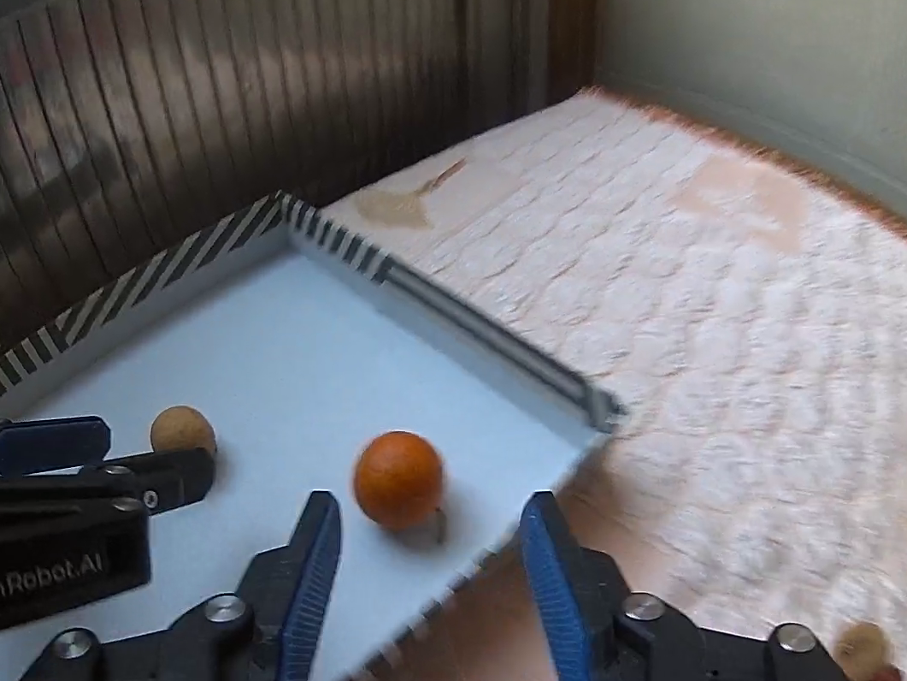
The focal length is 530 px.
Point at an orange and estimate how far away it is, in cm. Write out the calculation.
Location: (400, 479)
Edges: (398, 431), (398, 532)
Apparent span = 532 - 431 = 101 px
Real span ≈ 3.3 cm
Depth = focal length * real span / apparent span = 530 * 3.3 / 101 = 17.3 cm
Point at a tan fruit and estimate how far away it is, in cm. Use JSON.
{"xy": [182, 430], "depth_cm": 18.6}
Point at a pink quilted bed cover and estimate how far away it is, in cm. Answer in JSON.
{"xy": [719, 366], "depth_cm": 22.7}
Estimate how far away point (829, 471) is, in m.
0.182
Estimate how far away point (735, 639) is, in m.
0.069
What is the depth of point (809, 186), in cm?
36.3
